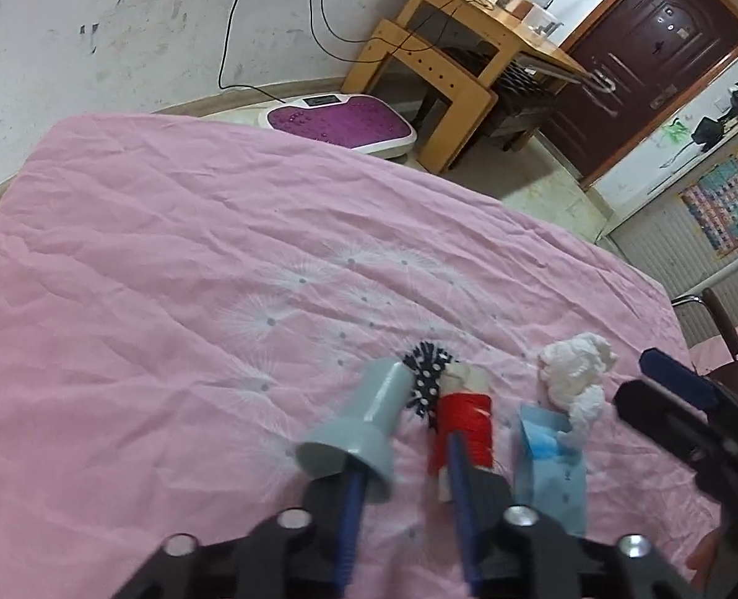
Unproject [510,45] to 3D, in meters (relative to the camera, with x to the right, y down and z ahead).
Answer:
(0.485, -0.973, 1.117)

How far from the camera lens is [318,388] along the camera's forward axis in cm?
12.8

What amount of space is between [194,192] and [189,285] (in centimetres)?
4.8

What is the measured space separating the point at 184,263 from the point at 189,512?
87 mm

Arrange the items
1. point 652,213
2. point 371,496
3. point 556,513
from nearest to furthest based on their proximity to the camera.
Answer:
point 371,496 → point 556,513 → point 652,213

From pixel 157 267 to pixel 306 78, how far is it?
1.644 m

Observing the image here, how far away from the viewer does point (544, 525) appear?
65mm

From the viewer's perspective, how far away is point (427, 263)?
0.181m

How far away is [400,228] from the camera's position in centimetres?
18.6

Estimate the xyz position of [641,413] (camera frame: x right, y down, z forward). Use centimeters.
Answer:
(9.2, 3.6, 10.1)

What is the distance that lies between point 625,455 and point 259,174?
0.253 m

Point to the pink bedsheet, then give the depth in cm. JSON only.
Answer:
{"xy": [169, 277], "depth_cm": 12.7}

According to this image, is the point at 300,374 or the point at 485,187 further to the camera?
the point at 485,187

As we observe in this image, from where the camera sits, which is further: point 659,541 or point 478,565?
point 659,541

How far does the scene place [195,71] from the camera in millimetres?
1047

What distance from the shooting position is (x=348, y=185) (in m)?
0.188

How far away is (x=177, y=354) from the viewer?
11.4 cm

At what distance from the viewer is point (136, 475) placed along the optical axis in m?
0.089
